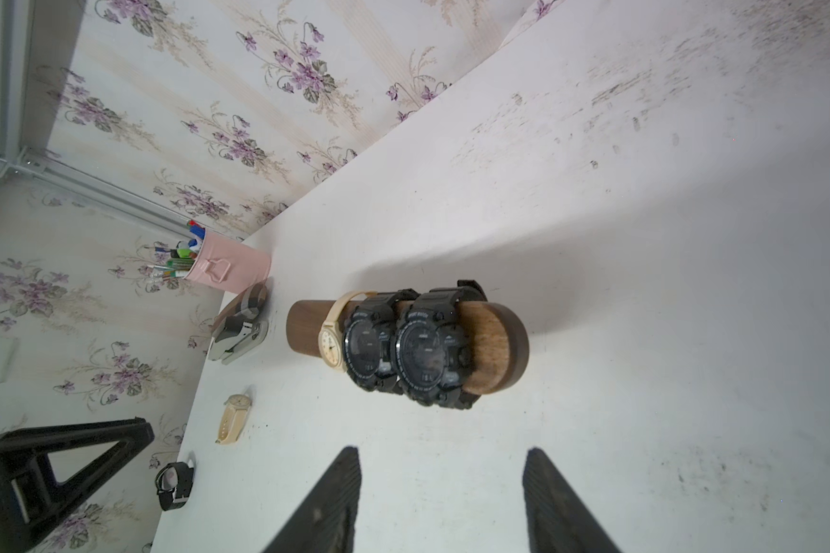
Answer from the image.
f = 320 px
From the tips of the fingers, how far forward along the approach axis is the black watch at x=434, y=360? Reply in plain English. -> Looking down the gripper's axis, the fingertips are behind the black watch at x=434, y=360 by 3.2 inches.
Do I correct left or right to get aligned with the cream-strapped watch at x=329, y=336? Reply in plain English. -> The cream-strapped watch at x=329, y=336 is positioned to the gripper's left.
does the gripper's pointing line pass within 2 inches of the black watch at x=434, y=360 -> Yes
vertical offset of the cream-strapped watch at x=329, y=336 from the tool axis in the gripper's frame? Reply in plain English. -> The gripper's vertical error to the cream-strapped watch at x=329, y=336, expressed in its own frame, is 2.5 inches down.
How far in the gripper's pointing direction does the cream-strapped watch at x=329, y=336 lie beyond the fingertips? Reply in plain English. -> The forward distance from the fingertips along the tool axis to the cream-strapped watch at x=329, y=336 is 5.9 inches.
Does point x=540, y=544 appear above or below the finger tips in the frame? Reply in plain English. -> Point x=540, y=544 appears below the finger tips in the frame.
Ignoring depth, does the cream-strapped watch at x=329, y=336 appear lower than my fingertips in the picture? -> No.
